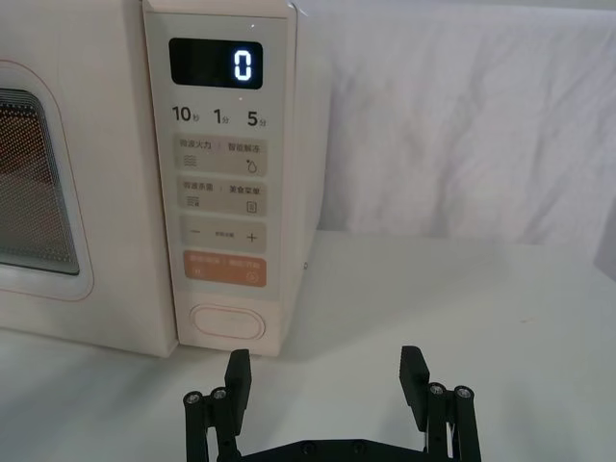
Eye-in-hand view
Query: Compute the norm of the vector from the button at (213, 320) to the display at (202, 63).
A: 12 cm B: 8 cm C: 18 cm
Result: C
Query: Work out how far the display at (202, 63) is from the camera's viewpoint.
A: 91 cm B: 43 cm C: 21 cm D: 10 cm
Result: C
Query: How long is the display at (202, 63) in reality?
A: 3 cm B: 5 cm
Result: B
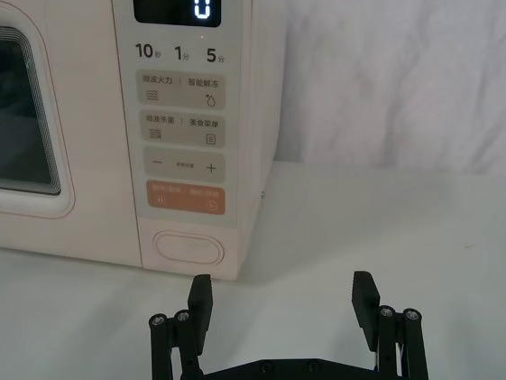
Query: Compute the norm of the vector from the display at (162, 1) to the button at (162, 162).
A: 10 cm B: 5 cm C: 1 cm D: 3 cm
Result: A
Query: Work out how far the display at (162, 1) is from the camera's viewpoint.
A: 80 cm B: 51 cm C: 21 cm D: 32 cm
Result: C
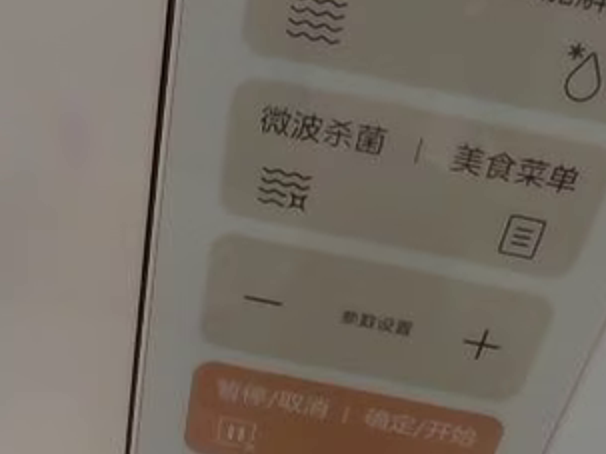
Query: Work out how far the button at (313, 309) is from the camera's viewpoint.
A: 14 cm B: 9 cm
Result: A
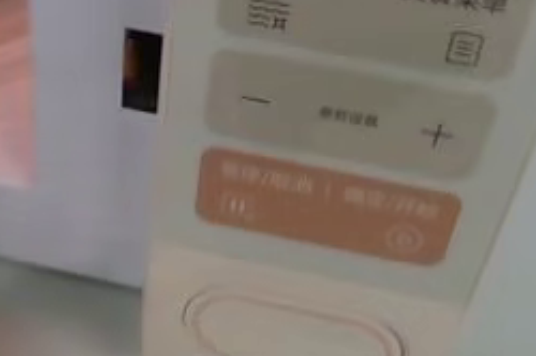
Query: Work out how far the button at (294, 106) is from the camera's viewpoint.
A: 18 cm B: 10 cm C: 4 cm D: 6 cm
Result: A
